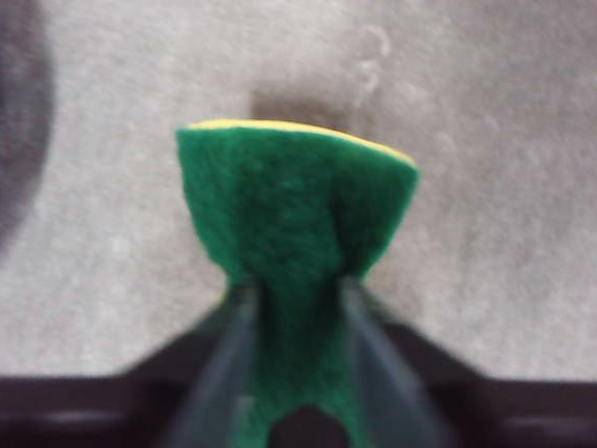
1. Q: how far are the fingertips from the cloth at <293, 200> (mm)?
25 mm.
